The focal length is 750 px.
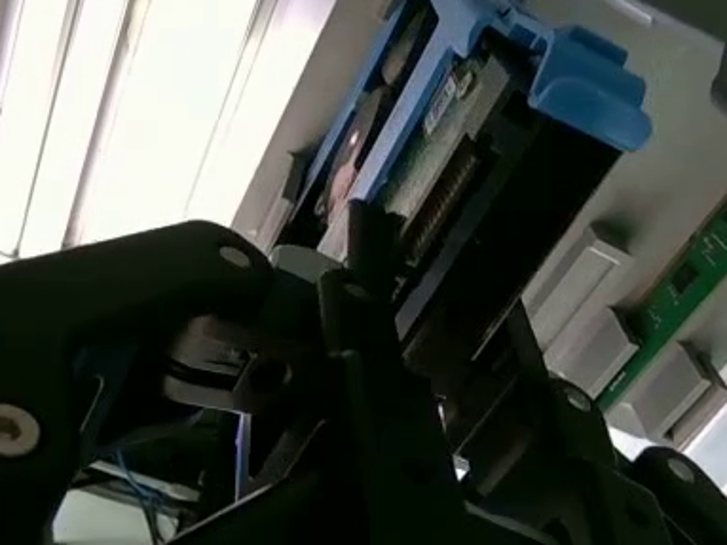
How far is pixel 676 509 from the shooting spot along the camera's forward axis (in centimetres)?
11.2

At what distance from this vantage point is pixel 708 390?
290 mm

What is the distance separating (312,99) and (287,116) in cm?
1.1

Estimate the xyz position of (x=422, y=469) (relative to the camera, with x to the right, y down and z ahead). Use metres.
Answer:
(0.007, 0.022, 0.083)

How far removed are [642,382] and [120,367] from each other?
0.264 metres

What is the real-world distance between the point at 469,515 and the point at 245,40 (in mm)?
213

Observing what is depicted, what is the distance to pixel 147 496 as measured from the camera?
1266mm

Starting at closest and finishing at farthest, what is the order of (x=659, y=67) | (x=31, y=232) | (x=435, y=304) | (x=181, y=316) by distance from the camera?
(x=181, y=316) → (x=435, y=304) → (x=659, y=67) → (x=31, y=232)

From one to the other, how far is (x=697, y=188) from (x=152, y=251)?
0.228 m

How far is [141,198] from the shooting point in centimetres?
28.7

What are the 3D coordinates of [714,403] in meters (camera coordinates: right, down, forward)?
(0.139, 0.052, 0.292)

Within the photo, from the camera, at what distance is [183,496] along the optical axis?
1174mm

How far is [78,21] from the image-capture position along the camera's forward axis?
0.257 m

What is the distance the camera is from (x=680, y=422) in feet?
0.978

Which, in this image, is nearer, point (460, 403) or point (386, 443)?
point (386, 443)

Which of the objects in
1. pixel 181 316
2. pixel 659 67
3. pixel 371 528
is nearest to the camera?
pixel 371 528

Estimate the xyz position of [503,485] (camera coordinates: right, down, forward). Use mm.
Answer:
(23, 34, 119)

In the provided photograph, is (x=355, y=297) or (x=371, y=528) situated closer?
(x=371, y=528)

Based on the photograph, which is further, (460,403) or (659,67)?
(659,67)

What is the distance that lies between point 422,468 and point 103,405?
0.042 m

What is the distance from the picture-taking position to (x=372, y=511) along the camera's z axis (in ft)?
0.242

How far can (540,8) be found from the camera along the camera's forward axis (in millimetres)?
247
